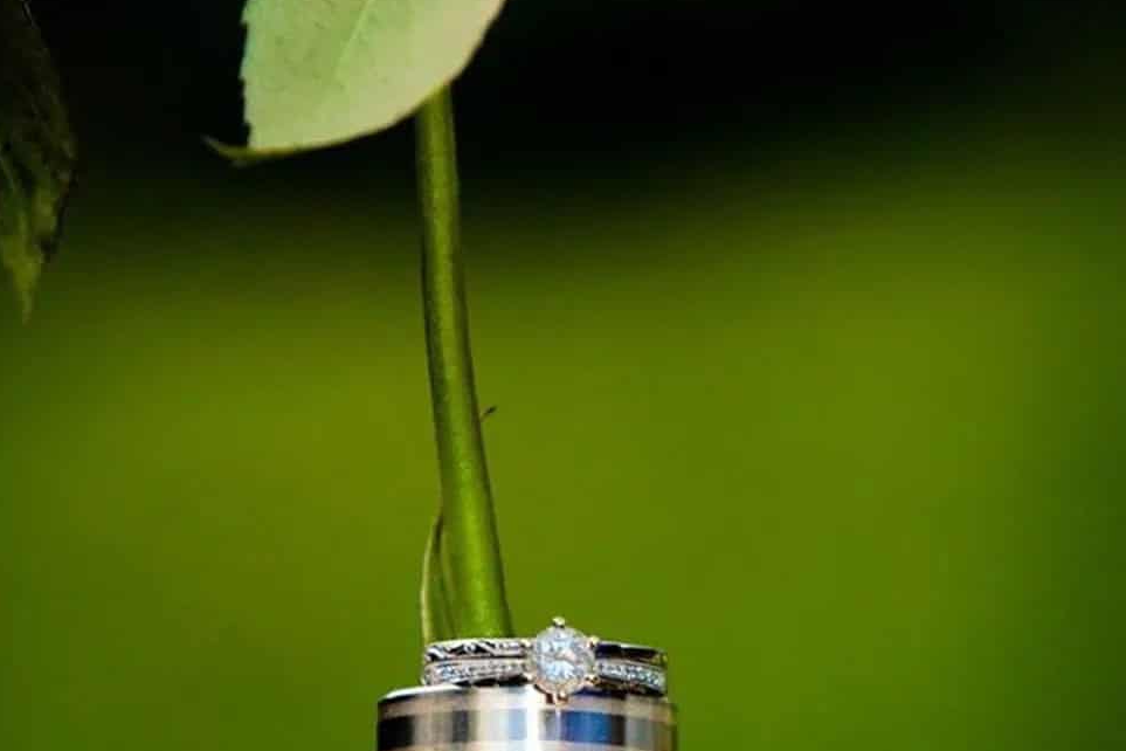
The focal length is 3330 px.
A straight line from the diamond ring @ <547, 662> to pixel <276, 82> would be 5.7 cm long.
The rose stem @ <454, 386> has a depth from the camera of 23.8 cm.
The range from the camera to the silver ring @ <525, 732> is 24.9 cm.
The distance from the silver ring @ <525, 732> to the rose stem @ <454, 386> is 2.8 cm.
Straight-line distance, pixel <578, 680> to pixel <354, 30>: 5.8 cm.
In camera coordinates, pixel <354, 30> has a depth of 21.2 cm.
